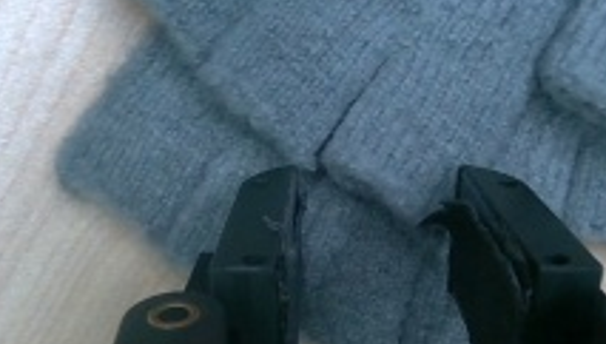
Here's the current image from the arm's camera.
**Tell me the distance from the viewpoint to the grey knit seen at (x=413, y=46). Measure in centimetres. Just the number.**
10.5

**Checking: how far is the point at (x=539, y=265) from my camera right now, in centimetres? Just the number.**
7.1

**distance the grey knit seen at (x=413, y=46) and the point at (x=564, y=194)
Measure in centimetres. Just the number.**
3.8

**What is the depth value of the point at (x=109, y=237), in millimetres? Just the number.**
111

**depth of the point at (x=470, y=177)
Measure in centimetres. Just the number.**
9.4

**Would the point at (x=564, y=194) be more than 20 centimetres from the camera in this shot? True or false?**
false

